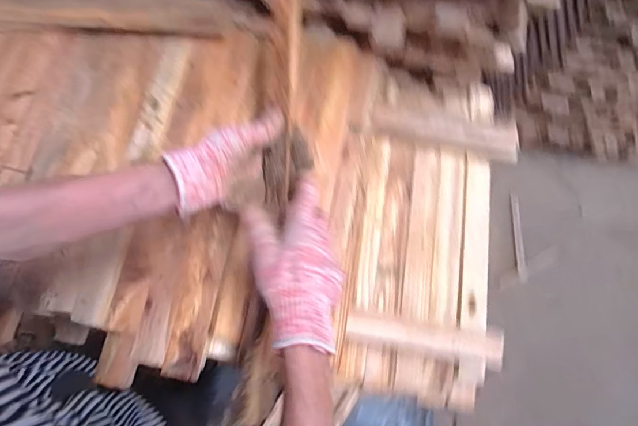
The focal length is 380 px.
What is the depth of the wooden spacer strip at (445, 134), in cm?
60.8
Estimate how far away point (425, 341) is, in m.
0.50
